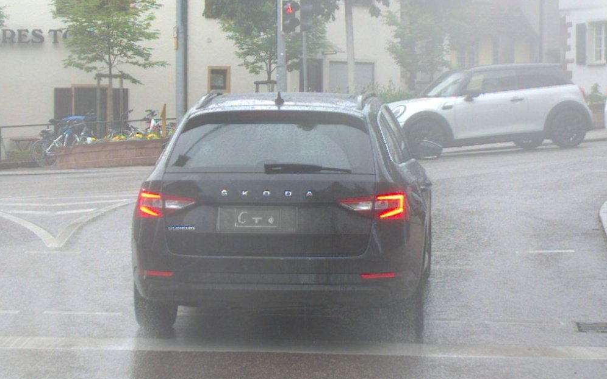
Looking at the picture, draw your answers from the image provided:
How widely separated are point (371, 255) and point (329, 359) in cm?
72

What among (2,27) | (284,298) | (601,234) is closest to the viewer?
(284,298)

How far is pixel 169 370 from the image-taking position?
11.7 m

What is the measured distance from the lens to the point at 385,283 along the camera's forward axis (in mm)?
11605

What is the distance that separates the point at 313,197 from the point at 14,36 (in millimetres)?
43390

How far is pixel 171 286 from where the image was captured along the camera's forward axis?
1178 cm

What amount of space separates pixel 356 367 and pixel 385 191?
994 mm

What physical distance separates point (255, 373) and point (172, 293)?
0.65 metres

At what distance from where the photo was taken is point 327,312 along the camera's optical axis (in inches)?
463

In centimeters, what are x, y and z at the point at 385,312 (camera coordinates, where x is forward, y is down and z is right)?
(1176, 69, 46)

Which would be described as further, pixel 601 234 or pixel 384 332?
pixel 601 234

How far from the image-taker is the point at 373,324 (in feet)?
38.3

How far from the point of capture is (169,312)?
11.8 m

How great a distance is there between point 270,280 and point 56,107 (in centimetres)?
4330

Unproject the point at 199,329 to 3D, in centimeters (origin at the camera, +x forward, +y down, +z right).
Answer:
(1189, 79, -59)

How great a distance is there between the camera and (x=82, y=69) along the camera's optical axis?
5452cm

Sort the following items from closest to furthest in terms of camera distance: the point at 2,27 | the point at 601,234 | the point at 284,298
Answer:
the point at 284,298 → the point at 601,234 → the point at 2,27

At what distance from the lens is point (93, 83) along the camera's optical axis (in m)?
54.6

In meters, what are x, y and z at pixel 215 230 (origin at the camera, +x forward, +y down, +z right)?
(11.70, 0.22, -0.49)

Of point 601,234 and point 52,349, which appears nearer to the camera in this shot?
point 52,349

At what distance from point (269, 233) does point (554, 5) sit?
215 ft

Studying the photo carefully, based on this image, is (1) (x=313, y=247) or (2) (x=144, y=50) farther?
(2) (x=144, y=50)

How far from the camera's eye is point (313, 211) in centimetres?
1165
